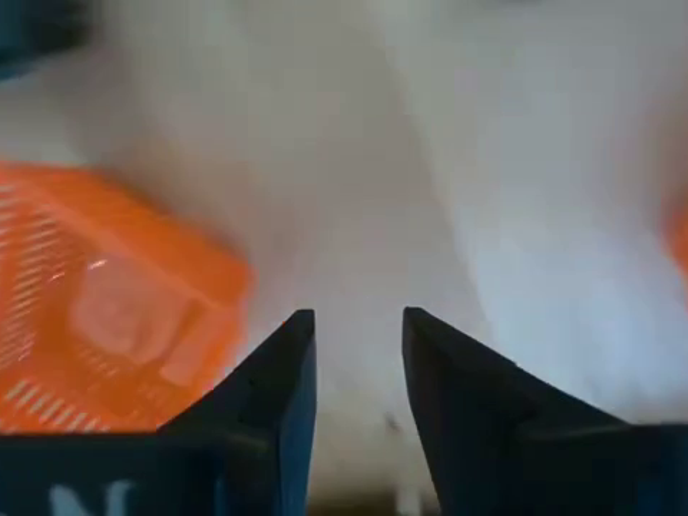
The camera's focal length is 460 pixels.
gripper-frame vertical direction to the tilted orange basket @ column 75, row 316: down
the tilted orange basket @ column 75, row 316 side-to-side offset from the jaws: left by 13 centimetres
